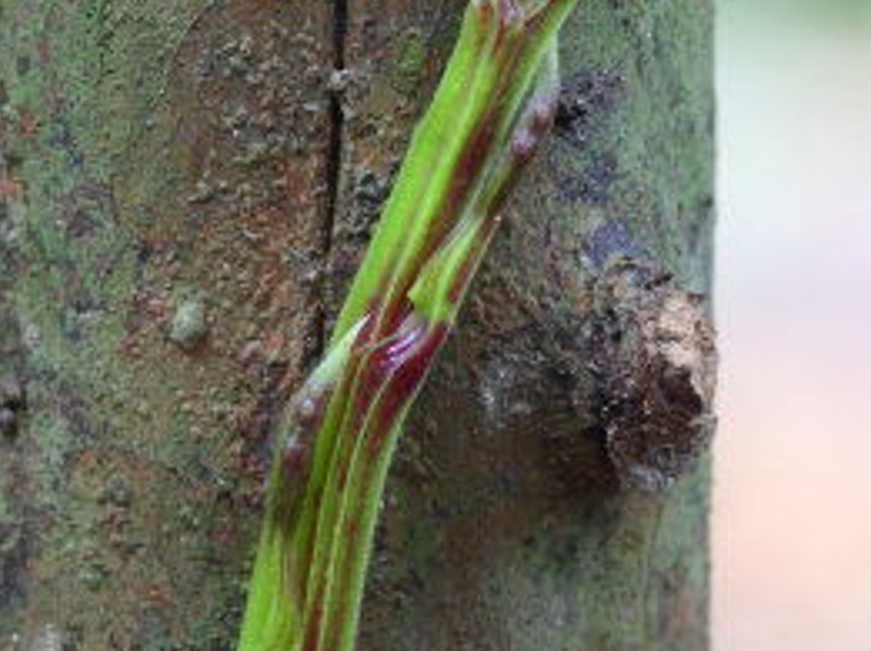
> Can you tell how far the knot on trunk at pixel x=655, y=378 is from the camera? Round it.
Relative to the camera, the knot on trunk at pixel x=655, y=378 sits at a depth of 17 centimeters.
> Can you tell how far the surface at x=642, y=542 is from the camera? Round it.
Relative to the camera, the surface at x=642, y=542 sits at a depth of 19 centimeters.
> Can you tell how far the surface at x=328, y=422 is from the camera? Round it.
Relative to the camera, the surface at x=328, y=422 sits at a depth of 17 centimeters.
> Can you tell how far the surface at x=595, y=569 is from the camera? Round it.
Relative to the camera, the surface at x=595, y=569 sits at a depth of 19 centimeters.
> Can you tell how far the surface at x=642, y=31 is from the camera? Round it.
Relative to the camera, the surface at x=642, y=31 sits at a depth of 18 centimeters.
